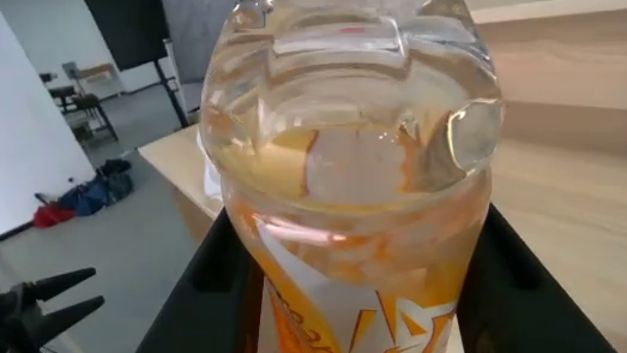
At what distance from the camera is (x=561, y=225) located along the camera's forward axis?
38.1 cm

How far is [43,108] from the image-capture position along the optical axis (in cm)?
330.4

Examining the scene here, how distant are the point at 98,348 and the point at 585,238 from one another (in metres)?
1.863

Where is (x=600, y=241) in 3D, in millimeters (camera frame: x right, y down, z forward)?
(263, 60, 348)

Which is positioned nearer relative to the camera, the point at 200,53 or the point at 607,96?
the point at 607,96

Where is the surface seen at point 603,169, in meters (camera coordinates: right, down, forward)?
(0.331, -0.008, 0.436)

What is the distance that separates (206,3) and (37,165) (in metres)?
3.067

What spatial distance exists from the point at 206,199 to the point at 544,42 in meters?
0.597

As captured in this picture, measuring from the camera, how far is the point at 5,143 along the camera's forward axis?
321.8cm

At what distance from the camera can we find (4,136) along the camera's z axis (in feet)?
10.523

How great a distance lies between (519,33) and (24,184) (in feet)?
12.683

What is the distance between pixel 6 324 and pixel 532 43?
2.731 feet

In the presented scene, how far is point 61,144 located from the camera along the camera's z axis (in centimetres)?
334.8

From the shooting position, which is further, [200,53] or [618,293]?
[200,53]

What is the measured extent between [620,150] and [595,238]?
0.172 m

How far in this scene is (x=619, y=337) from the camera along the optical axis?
266 millimetres

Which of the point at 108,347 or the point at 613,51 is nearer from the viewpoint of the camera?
the point at 613,51

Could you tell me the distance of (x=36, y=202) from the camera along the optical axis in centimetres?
340.5

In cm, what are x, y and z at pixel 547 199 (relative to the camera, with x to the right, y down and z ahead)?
(25.8, 2.6, 42.3)

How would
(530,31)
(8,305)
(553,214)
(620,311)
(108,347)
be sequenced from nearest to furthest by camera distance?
(620,311), (553,214), (8,305), (530,31), (108,347)

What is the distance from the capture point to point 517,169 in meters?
0.489

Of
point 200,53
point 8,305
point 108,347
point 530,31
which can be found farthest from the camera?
point 108,347

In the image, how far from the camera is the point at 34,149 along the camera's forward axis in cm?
331.4
